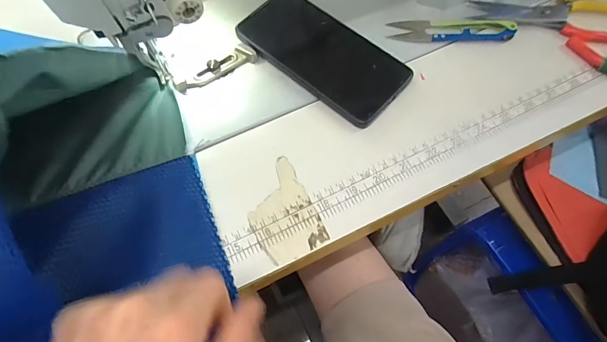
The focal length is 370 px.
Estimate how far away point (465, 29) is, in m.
0.36
